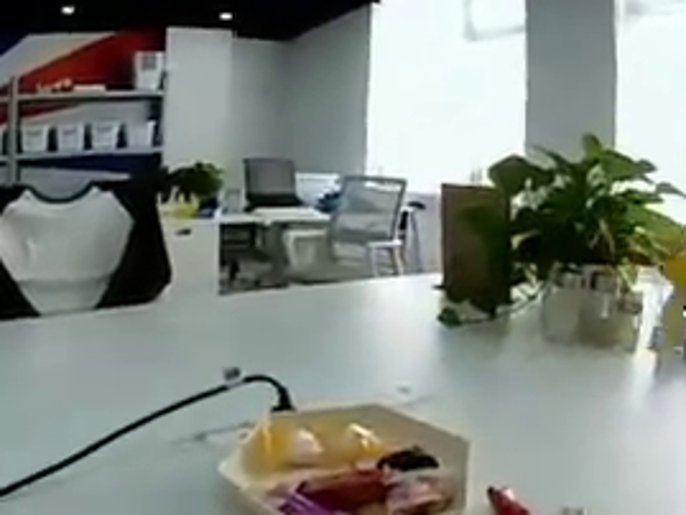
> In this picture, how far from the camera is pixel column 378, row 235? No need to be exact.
~2.9 m
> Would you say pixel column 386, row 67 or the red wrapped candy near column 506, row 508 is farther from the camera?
Pixel column 386, row 67
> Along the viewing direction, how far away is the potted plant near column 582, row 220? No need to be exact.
~0.9 m
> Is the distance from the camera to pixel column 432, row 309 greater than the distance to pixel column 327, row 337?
Yep
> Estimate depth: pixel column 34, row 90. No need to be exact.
~4.2 m
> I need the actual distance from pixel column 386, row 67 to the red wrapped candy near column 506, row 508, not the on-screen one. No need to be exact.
~4.2 m
